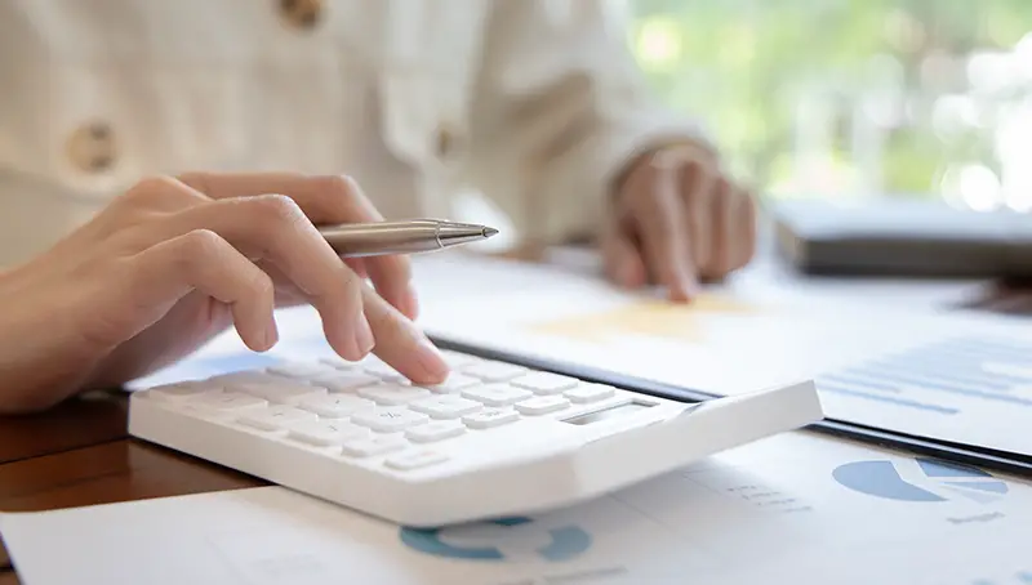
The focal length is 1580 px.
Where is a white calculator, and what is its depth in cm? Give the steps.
Location: (449, 434)
Opposite edges: (129, 429), (815, 419)
Apparent size = √((815 − 129)² + (429 − 419)²) = 686 px
Real size ≈ 18.3 cm
Distance from the camera = focal length × real size ÷ apparent size = 1580 × 18.3 ÷ 686 = 42.1 cm
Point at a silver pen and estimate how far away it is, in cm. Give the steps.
Location: (401, 236)
Opposite edges: (327, 240), (497, 232)
Apparent size = √((497 − 327)² + (240 − 232)²) = 170 px
Real size ≈ 5.4 cm
Distance from the camera = focal length × real size ÷ apparent size = 1580 × 5.4 ÷ 170 = 50.2 cm
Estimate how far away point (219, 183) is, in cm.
55.1
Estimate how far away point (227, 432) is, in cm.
44.0
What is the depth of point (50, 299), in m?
0.488
